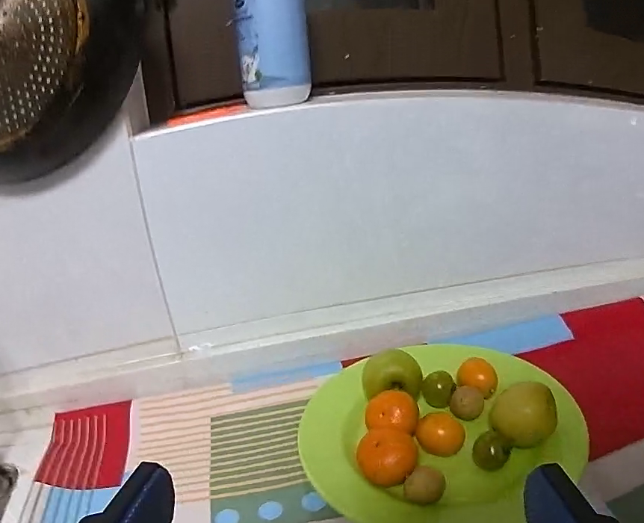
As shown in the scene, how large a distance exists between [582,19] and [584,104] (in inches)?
5.52

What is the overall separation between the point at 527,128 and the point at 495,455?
11.93 inches

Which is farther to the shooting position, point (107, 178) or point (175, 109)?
point (175, 109)

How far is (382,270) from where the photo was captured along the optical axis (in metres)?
0.426

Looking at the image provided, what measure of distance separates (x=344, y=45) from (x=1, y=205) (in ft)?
1.143

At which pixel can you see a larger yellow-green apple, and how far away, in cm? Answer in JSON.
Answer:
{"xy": [523, 414], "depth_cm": 28.0}

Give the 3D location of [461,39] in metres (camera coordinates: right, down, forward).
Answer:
(0.140, -0.240, 0.429)

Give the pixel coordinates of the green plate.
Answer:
(562,453)

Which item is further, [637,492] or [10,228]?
[10,228]

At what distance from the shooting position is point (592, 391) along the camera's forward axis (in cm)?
34.3

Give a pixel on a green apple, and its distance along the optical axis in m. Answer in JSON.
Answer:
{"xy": [391, 373], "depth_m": 0.344}

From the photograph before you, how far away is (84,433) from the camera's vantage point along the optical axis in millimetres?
363

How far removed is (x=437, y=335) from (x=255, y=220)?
20.7 cm

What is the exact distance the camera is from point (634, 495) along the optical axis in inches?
9.14

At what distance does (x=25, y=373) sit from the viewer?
390 millimetres

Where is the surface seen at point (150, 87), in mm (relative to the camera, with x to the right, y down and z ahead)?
(-162, -171, 396)

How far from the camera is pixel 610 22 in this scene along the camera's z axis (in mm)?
439

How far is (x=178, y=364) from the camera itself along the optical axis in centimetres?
40.4

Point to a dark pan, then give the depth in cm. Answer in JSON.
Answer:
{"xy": [19, 57], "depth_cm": 26.4}

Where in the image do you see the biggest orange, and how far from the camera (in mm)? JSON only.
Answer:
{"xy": [387, 455], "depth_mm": 273}

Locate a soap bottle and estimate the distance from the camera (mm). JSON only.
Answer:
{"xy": [273, 28], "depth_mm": 344}

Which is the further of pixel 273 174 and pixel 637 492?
pixel 273 174

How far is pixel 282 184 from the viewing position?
38.4 cm
